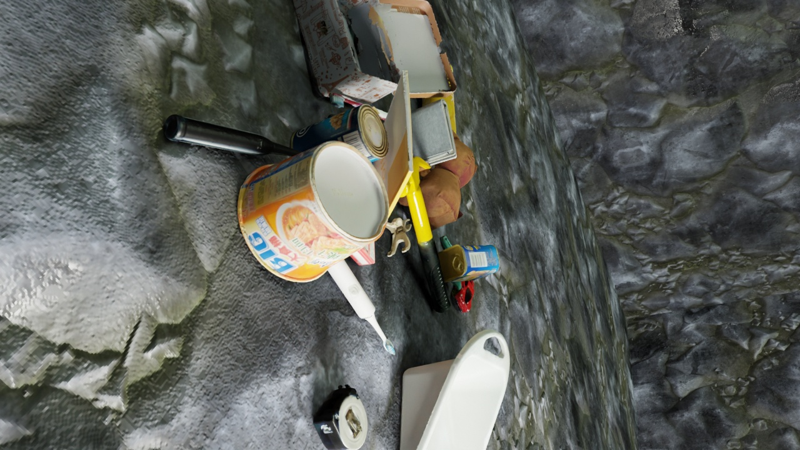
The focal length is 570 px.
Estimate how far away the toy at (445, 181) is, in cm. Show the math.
Edge pixels: (460, 140), (432, 229)
Physical size parallel to the image plane ≈ 17.2 cm
Apparent size = √((460 - 432)² + (229 - 140)²) = 93 px
Distance from the camera = focal length · physical size / apparent size = 570 · 17.2 / 93 = 105.4 cm
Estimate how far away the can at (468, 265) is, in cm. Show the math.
Edge pixels: (439, 265), (498, 255)
Physical size parallel to the image plane ≈ 10.8 cm
Apparent size = √((498 - 439)² + (265 - 255)²) = 60 px
Distance from the camera = focal length · physical size / apparent size = 570 · 10.8 / 60 = 102.6 cm
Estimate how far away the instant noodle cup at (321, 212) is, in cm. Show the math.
Edge pixels: (247, 244), (380, 177)
Physical size parallel to the image plane ≈ 17.2 cm
Apparent size = √((380 - 247)² + (244 - 177)²) = 149 px
Distance from the camera = focal length · physical size / apparent size = 570 · 17.2 / 149 = 65.8 cm
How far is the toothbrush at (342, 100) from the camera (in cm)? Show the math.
Edge pixels: (330, 98), (386, 117)
Physical size parallel to the image plane ≈ 9.3 cm
Apparent size = √((386 - 330)² + (117 - 98)²) = 59 px
Distance from the camera = focal length · physical size / apparent size = 570 · 9.3 / 59 = 89.8 cm
